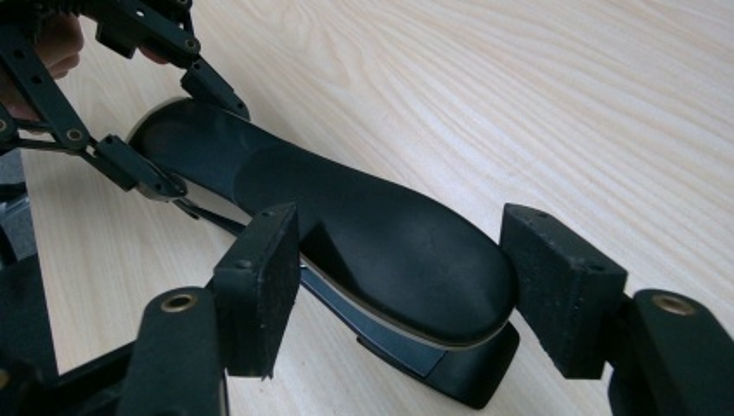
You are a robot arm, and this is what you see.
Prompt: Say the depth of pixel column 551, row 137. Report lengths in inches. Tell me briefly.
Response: The distance between the lens and pixel column 551, row 137 is 8.6in.

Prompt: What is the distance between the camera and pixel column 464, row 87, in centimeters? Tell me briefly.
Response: The camera sees pixel column 464, row 87 at a depth of 24.8cm.

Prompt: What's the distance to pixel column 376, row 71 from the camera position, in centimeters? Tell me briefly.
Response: Pixel column 376, row 71 lies at roughly 27.0cm from the camera.

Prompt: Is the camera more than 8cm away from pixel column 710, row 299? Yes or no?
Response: yes

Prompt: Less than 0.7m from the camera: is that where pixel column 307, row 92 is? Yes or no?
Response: yes

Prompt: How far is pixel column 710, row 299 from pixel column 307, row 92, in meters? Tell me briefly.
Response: A string stretched from pixel column 710, row 299 to pixel column 307, row 92 would measure 0.255m.

